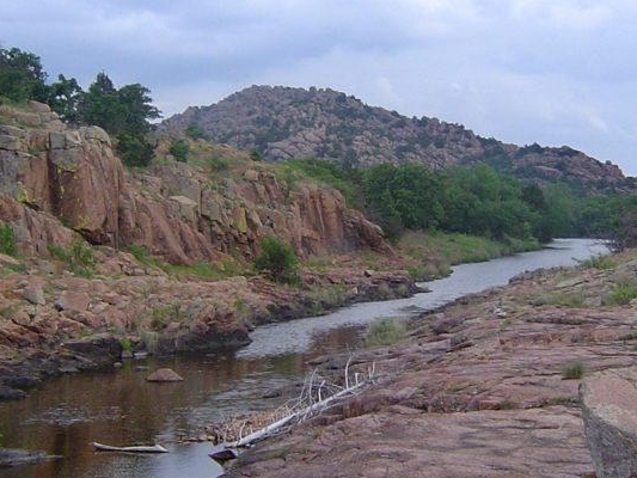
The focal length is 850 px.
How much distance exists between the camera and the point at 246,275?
45.0m

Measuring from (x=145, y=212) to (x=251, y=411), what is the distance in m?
22.7

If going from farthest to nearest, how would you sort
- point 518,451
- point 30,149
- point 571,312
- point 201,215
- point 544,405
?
point 201,215, point 30,149, point 571,312, point 544,405, point 518,451

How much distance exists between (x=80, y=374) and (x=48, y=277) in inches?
282

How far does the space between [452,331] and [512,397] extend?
12804 mm

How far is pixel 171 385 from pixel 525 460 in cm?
1636

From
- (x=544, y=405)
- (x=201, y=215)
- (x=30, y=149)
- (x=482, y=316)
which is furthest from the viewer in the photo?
(x=201, y=215)

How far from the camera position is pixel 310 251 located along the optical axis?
5545 centimetres

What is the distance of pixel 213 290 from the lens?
39010 millimetres

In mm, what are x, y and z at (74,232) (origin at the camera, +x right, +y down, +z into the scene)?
(-10449, -292, 38233)

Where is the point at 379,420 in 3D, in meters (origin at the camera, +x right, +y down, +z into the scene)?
(1.11, 3.26, 15.36)

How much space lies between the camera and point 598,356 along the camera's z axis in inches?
654

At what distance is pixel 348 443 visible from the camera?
551 inches

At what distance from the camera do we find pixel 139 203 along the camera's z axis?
4251cm

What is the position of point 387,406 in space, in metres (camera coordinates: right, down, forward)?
(1.35, 3.25, 16.52)

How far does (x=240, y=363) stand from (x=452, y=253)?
4448cm

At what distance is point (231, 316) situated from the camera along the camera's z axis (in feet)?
115

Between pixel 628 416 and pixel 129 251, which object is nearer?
pixel 628 416

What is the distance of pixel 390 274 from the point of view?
5318 centimetres

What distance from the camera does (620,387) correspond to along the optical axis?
355 inches

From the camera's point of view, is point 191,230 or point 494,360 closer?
point 494,360

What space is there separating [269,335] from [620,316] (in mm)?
17236

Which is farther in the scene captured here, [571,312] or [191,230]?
[191,230]
